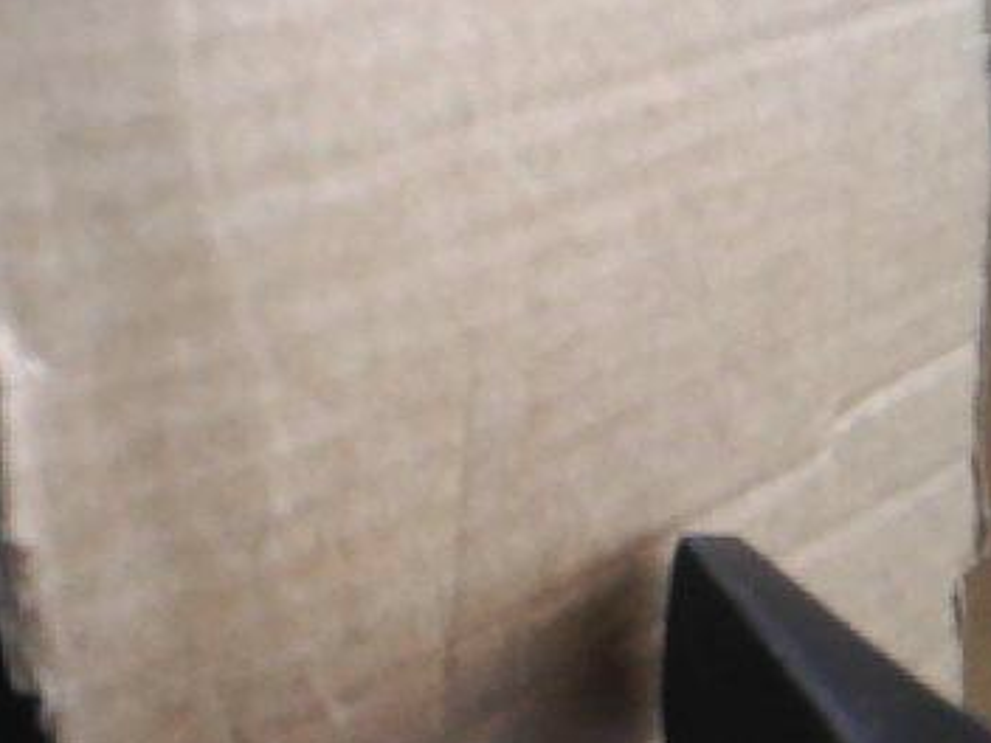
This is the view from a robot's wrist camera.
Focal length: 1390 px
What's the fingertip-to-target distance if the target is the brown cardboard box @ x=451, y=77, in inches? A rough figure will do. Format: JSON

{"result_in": 2}

